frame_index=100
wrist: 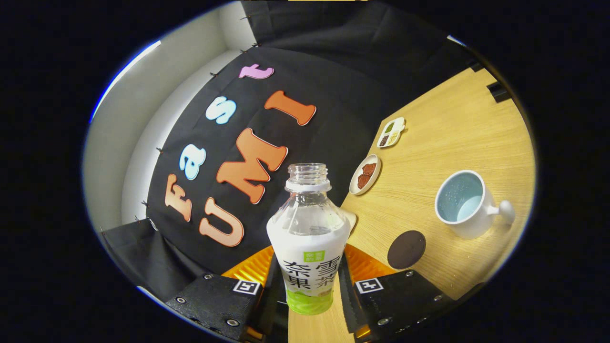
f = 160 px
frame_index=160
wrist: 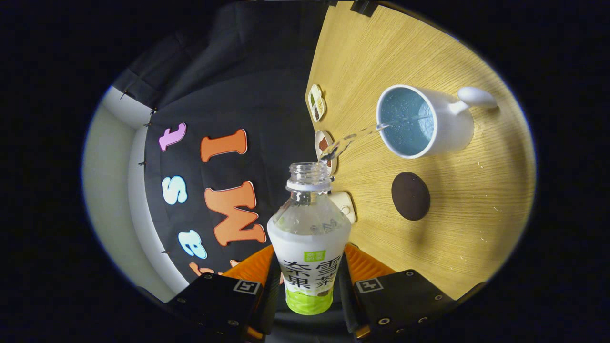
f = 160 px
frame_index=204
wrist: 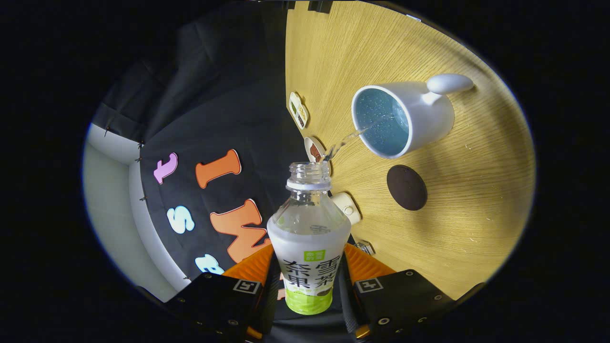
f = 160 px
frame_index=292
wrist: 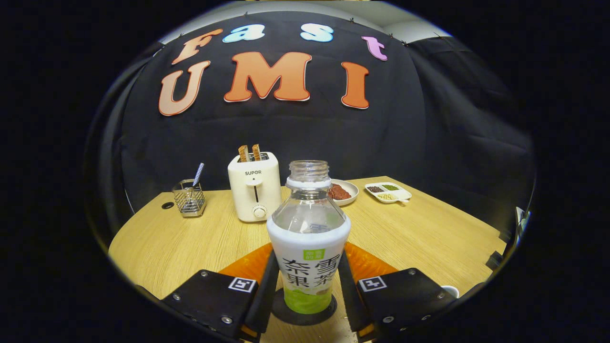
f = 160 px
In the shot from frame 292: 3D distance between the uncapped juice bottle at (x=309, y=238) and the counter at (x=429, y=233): 40.4 cm.
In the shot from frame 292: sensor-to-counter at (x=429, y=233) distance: 29.9 cm.
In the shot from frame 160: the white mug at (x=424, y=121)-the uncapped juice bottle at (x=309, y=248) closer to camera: The uncapped juice bottle.
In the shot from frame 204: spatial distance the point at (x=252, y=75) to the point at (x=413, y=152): 119.1 cm.
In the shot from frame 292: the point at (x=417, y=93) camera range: 74.6 cm.
